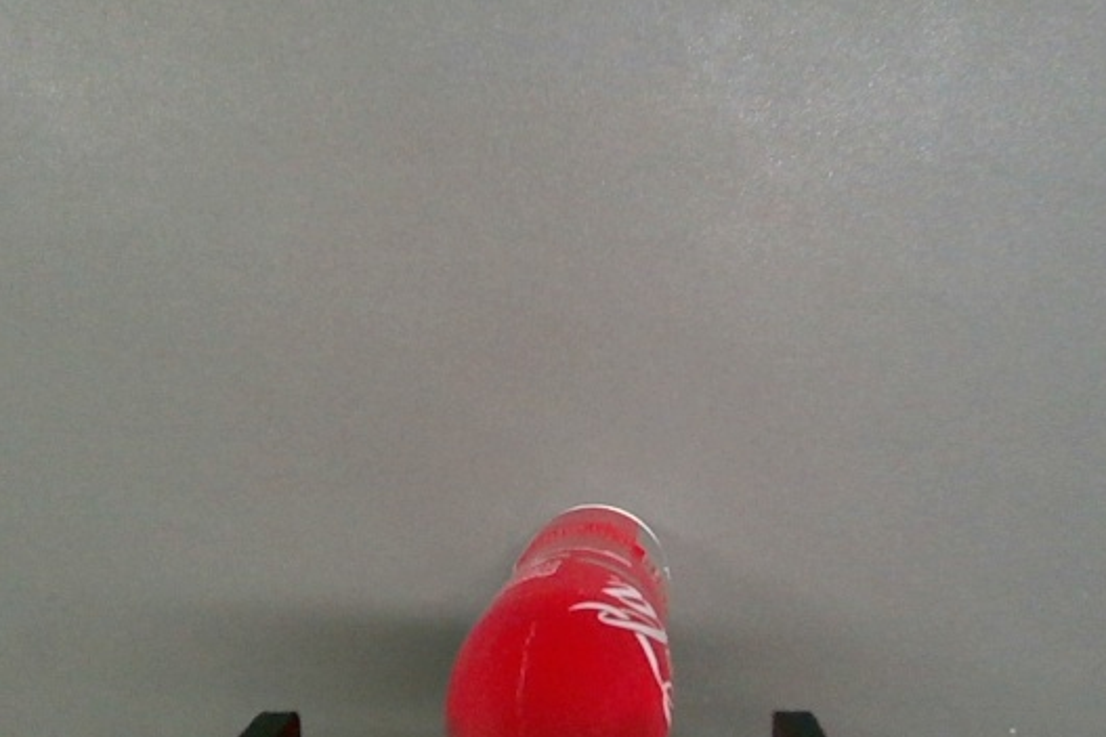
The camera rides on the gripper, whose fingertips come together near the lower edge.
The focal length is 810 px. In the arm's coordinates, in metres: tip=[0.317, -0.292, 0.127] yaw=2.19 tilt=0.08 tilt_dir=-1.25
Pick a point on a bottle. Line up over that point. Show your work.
Bottle: at (561, 675)
Where the gripper would land: (527, 728)
Error right in the image ≈ 0.007 m
Error up in the image ≈ 0.013 m
Image right, in the arm's axes = (cos(yaw), sin(yaw)) = (cos(2.19), sin(2.19)) = (-0.580, 0.814)
Image up, in the arm's axes = (-sin(yaw), cos(yaw)) = (-0.814, -0.580)
Move = error right * image right + error up * image up = 0.007 * (-0.580, 0.814) + 0.013 * (-0.814, -0.580) = (-0.015, -0.002) m
Goal = tip + move = (0.317, -0.292) + (-0.015, -0.002) = (0.302, -0.294) m
Distance to move = sqrt((-0.015)^2 + (-0.002)^2) = 0.015 m
Lined up already (within 0.02 m)? 0.015 < 0.02, so yes
